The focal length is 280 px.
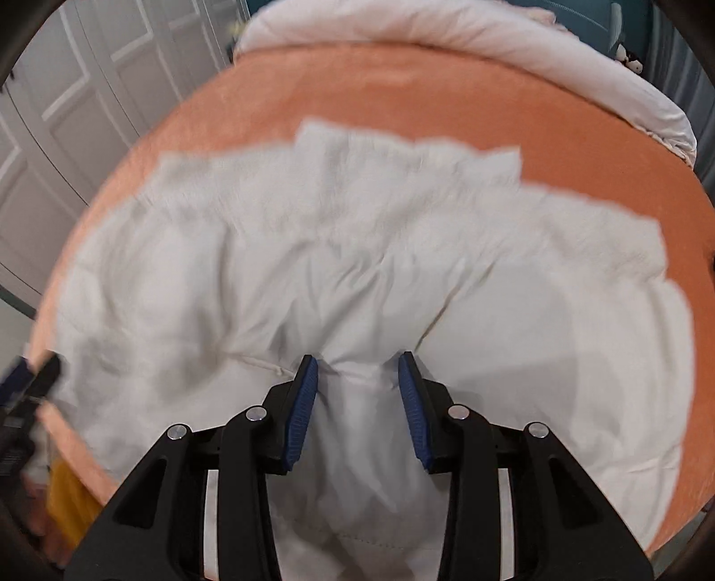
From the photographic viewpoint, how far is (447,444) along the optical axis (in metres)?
0.067

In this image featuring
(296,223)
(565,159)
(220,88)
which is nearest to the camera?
(296,223)

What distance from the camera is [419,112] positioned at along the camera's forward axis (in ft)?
1.106

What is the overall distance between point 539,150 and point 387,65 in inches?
15.49

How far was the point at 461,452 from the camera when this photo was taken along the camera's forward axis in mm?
61

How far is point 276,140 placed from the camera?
0.314 meters

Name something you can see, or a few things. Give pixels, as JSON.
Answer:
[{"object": "coat", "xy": [358, 250]}]

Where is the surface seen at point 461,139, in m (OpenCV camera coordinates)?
(0.136, -0.198, 0.300)

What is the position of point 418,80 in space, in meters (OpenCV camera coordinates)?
(0.118, -0.404, 0.404)

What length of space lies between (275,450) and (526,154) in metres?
0.404

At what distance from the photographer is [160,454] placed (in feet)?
0.169

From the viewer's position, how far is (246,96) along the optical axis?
0.433m

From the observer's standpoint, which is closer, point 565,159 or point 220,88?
point 565,159

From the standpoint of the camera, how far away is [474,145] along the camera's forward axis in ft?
0.958

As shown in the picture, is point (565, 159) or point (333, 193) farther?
point (565, 159)

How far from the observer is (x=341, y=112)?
346mm

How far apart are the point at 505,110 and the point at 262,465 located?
1.770 ft

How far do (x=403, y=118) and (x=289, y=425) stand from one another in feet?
1.284
